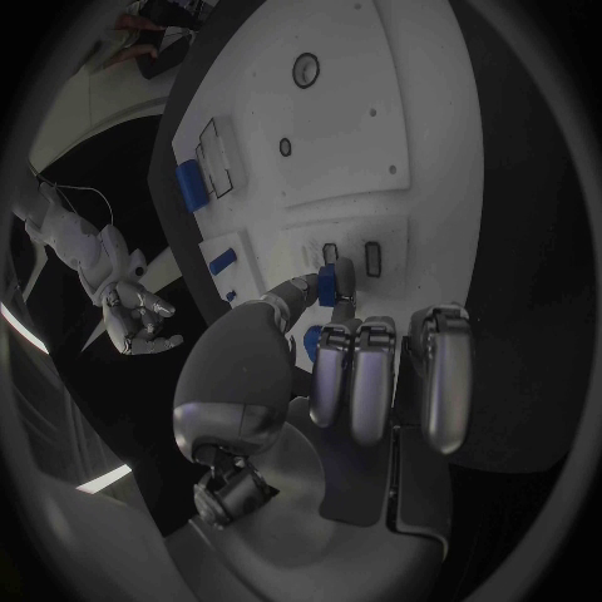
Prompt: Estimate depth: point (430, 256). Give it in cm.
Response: 10.0 cm

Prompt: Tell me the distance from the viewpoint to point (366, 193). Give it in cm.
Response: 10.7 cm

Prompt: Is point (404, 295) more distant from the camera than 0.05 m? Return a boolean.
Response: true

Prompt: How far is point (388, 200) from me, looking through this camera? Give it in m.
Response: 0.101 m

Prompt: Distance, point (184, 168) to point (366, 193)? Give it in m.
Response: 0.233 m

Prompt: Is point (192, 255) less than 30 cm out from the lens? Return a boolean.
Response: false

